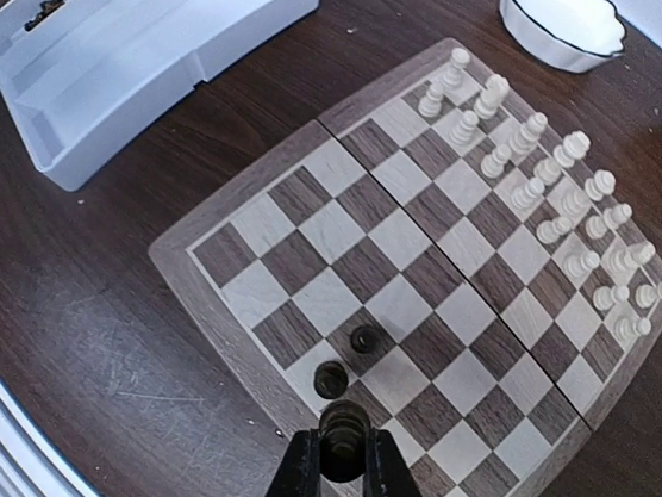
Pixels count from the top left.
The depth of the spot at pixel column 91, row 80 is 298 mm.
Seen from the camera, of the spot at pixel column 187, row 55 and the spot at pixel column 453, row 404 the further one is the spot at pixel column 187, row 55.
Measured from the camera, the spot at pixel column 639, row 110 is 316 mm away.
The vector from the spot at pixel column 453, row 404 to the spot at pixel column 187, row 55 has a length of 298 mm.
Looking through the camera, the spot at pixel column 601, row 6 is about 305 mm away.
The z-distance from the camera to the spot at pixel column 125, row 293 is 256 mm.
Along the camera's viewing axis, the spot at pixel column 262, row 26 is 294 mm out.
